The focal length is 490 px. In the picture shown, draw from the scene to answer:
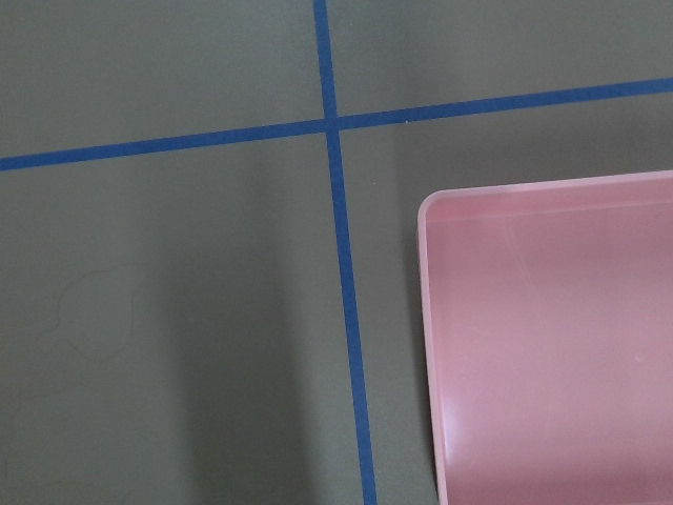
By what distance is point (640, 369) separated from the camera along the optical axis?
356 mm

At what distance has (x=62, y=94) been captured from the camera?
0.382 metres

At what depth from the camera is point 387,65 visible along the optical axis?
0.369m

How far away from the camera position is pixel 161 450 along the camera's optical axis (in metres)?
0.377

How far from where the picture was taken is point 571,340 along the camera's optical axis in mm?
359

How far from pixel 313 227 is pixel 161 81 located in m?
0.165

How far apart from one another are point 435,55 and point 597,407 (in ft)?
0.946

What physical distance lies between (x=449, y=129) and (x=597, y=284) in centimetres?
15.8

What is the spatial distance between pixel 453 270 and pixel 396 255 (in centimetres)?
4.4

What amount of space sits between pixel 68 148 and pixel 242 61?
0.153 m

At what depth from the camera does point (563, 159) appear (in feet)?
1.187

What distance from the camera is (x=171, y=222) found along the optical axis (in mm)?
378

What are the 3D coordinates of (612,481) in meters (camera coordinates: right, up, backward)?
(0.202, -0.169, -0.356)

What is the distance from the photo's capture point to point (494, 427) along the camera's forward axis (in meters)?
0.361

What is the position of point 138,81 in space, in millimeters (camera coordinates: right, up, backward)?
(-156, 132, -379)

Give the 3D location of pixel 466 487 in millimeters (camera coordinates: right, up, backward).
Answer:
(96, -176, -362)

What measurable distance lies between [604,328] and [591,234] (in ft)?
0.231

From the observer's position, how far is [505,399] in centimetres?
36.1
